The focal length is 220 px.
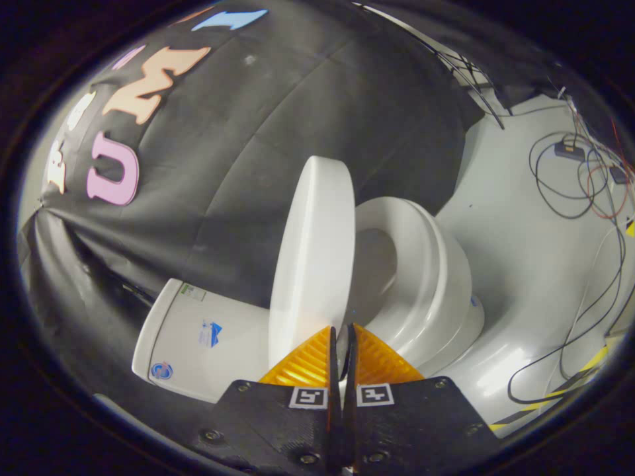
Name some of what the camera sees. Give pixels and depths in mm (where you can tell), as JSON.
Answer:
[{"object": "tank", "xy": [203, 337], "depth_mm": 378}, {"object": "black cloth wall", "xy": [282, 132], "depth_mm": 549}, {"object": "white toilet lid", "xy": [312, 264]}, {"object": "seat ring", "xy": [424, 264]}, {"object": "pale floor", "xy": [520, 264], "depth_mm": 392}]

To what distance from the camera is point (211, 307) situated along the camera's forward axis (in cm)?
46.9

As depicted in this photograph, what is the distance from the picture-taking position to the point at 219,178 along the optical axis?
60.7cm

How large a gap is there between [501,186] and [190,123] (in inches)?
41.23

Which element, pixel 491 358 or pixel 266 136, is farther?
pixel 266 136

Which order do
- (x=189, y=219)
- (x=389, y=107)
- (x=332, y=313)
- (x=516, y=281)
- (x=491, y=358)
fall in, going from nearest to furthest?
1. (x=332, y=313)
2. (x=491, y=358)
3. (x=516, y=281)
4. (x=389, y=107)
5. (x=189, y=219)

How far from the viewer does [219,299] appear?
0.511 meters

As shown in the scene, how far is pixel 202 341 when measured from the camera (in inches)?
14.44

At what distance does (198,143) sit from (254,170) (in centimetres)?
21.9

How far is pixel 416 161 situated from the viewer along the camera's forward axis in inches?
24.69

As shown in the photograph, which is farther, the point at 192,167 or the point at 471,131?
the point at 471,131

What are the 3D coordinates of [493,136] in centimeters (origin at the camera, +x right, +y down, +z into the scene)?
(72.3, -51.6, 58.8)

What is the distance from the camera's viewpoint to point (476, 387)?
0.913ft

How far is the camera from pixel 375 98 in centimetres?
49.8

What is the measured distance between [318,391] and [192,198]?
73.8 cm

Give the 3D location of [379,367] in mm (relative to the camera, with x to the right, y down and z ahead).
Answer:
(28, 73, 85)

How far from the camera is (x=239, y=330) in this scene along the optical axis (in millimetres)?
448

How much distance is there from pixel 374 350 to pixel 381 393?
0.042 meters
